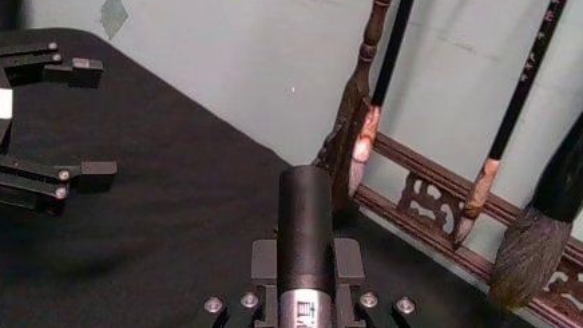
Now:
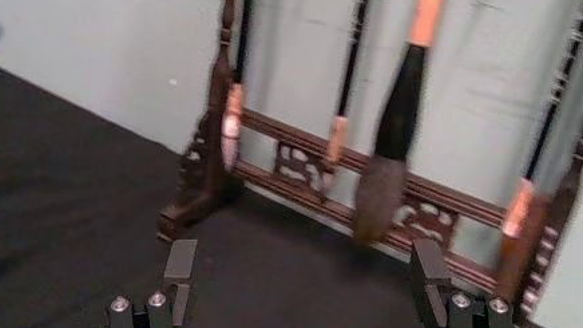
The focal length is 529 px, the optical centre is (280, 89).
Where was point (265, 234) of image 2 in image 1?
[379, 268]
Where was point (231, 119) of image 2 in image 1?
[364, 143]
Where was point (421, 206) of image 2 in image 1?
[578, 275]
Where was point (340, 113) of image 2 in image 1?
[493, 155]
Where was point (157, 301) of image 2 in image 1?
on the gripper
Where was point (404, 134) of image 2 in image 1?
[576, 194]
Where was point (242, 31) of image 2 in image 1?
[389, 50]
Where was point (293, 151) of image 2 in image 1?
[427, 187]
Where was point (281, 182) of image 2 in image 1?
[407, 217]
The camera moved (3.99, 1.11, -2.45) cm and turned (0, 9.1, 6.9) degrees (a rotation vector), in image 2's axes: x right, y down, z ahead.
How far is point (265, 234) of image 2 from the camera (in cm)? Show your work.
In image 1: (379, 268)
Lens distortion: small
Without the rotation = (379, 268) rotated by (0, -9.1, -6.9) degrees = (314, 257)
Disparity in x = 314 - 265 = 49 px
Pixels from centre = 314 - 280 = 34 px
Depth = (focal length * move right - pixels from centre * move ahead) / disparity = (529 * 3.99 - 34 * (-2.45)) / 49 = (2110.71 - (-83.3)) / 49 = 2194.01 / 49 = 44.8 cm
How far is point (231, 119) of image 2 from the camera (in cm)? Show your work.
In image 1: (364, 143)
Lens distortion: small
Without the rotation = (364, 143) rotated by (0, -9.1, -6.9) degrees = (285, 137)
Disparity in x = 285 - 231 = 54 px
Pixels from centre = 285 - 280 = 5 px
Depth = (focal length * move right - pixels from centre * move ahead) / disparity = (529 * 3.99 - 5 * (-2.45)) / 54 = (2110.71 - (-12.25)) / 54 = 2122.96 / 54 = 39.3 cm
